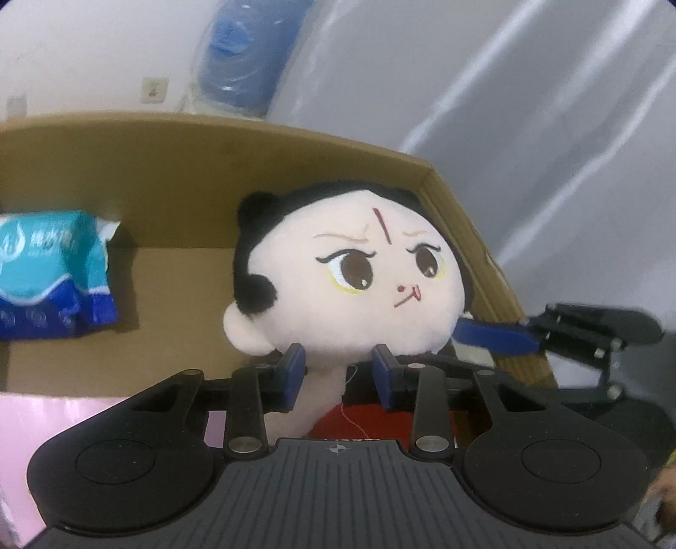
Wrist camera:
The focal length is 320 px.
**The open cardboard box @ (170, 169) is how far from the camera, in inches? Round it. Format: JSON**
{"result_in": 7}

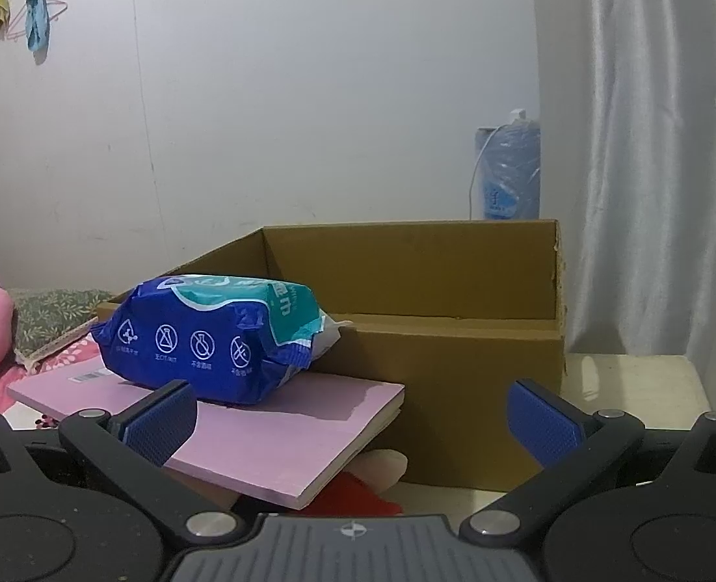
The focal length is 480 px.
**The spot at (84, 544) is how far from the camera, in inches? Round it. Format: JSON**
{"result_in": 2}

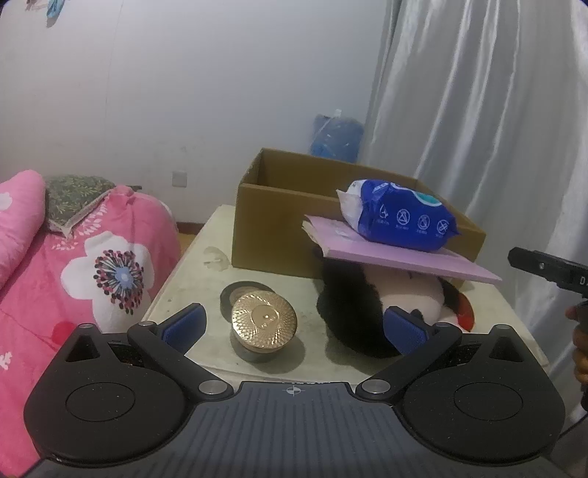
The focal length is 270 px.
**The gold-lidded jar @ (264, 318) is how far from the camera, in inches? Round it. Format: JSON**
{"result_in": 8}

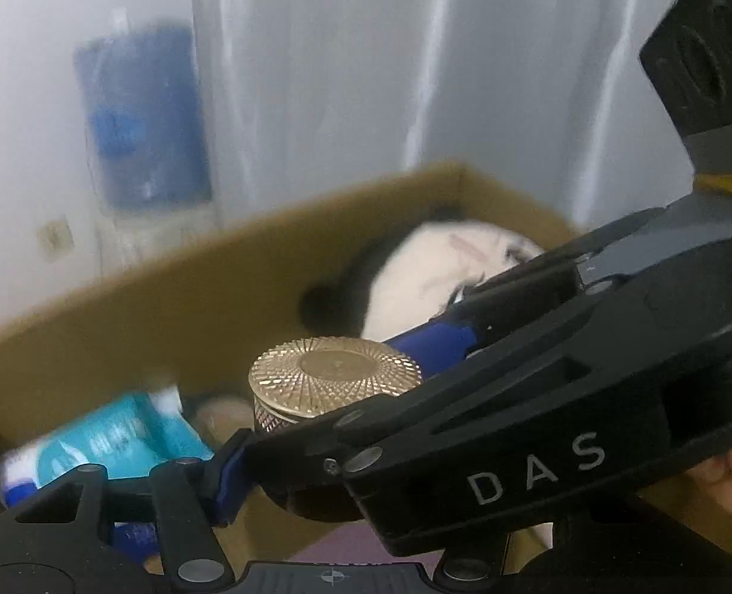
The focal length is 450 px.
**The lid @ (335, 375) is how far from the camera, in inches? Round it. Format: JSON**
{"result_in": 5}

